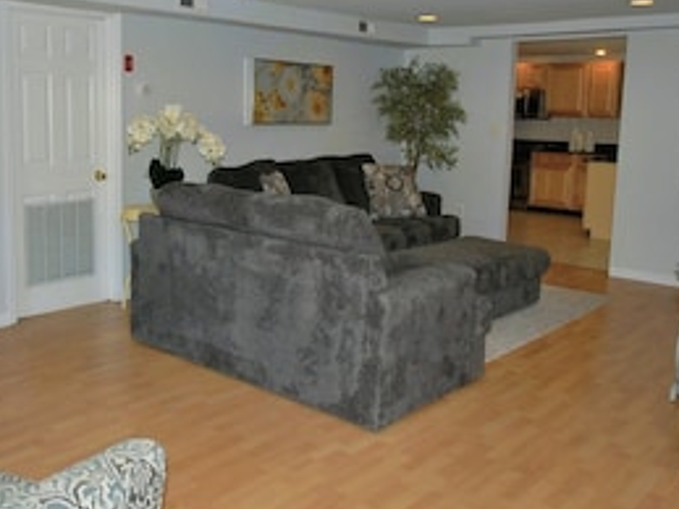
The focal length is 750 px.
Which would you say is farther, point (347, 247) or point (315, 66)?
point (315, 66)

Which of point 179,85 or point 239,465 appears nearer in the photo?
point 239,465

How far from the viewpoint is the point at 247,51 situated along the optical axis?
582 centimetres

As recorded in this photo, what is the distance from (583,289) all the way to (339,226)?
135 inches

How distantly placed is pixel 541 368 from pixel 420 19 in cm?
326

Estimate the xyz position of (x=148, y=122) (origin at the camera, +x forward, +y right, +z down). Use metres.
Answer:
(4.93, -1.31, -0.90)

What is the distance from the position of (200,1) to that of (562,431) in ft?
10.8

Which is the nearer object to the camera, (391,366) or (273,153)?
(391,366)

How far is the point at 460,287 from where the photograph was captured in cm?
369

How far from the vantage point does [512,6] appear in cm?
532

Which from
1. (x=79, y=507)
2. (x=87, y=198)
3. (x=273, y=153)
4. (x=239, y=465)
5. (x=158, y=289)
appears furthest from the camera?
(x=273, y=153)

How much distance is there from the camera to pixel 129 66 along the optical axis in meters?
4.99

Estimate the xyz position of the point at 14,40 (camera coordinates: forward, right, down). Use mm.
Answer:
(4398, -2023, -1325)

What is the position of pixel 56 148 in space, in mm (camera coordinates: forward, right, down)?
(4759, -1883, -705)

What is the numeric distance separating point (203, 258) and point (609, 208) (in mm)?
5773

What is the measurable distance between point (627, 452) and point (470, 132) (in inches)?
179

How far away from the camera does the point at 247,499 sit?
273cm

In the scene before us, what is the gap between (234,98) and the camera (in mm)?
5815

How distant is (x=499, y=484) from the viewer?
2962mm

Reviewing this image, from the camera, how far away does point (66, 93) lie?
15.6 ft

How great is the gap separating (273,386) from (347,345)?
543 mm

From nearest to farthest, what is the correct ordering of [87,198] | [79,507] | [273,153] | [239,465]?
[79,507] < [239,465] < [87,198] < [273,153]

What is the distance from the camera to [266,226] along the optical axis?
3.57m
